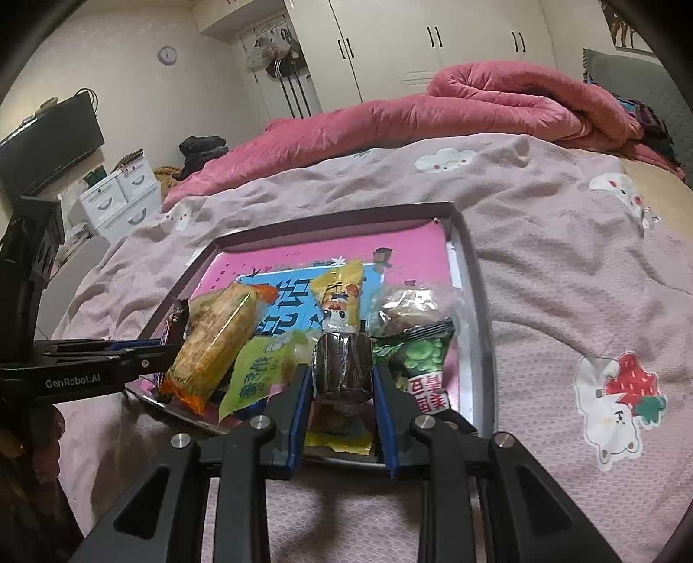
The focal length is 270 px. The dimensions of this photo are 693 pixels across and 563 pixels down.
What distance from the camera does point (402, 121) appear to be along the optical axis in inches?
20.60

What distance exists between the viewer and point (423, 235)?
0.240 metres

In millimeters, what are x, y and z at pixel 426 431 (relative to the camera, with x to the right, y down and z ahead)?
(25, 39, 72)

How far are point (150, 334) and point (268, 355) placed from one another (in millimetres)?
185

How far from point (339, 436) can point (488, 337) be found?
92 millimetres

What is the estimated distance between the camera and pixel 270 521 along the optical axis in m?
0.109

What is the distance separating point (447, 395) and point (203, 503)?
0.105 meters

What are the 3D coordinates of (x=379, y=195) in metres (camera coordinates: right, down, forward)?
(0.042, -0.128, 0.298)

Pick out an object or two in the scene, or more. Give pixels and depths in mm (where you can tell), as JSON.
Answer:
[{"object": "wall television", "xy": [48, 147]}, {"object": "green pea bag", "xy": [418, 360], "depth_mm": 121}, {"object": "yellow packet", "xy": [340, 299], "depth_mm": 153}]

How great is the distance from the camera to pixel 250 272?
0.289 m

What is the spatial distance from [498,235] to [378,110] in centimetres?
52.5

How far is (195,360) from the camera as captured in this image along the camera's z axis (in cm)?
13.9

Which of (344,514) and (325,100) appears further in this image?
(325,100)

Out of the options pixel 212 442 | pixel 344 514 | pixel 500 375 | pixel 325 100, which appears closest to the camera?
pixel 212 442

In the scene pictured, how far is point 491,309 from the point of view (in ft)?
0.546

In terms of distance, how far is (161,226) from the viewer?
0.484 meters

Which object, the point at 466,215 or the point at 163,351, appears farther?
the point at 466,215

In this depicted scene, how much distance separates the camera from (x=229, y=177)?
1.953 ft
